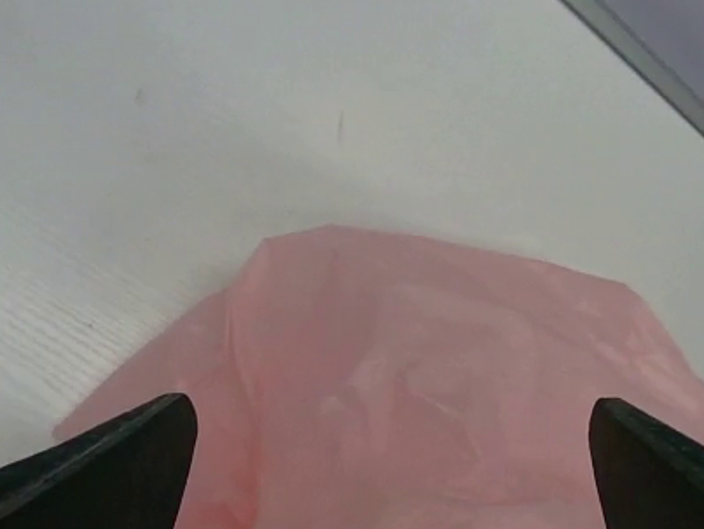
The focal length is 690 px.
the surface at 30,215 range from camera: 14.1 inches
the surface at 378,61 to the surface at 341,451 straight line: 11.5 inches
closest between the surface at 201,234 and the surface at 378,61: the surface at 201,234
viewer distance to the surface at 341,451: 9.8 inches
